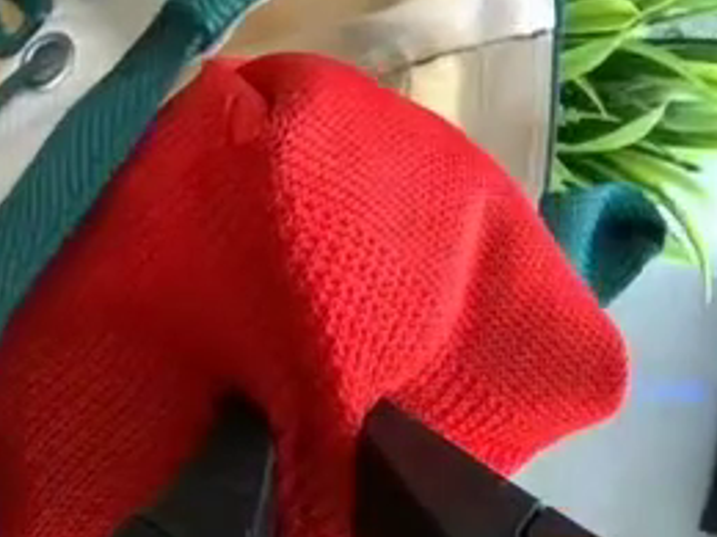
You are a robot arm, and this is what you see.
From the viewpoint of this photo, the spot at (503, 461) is 4.6 inches away.
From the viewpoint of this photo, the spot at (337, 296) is 4.0 inches away.
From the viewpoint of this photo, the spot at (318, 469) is 3.9 inches away.
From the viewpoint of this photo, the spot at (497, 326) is 4.6 inches away.
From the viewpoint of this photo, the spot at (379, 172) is 4.4 inches away.
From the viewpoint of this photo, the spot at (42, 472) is 4.1 inches away.
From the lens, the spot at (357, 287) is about 4.0 inches away.
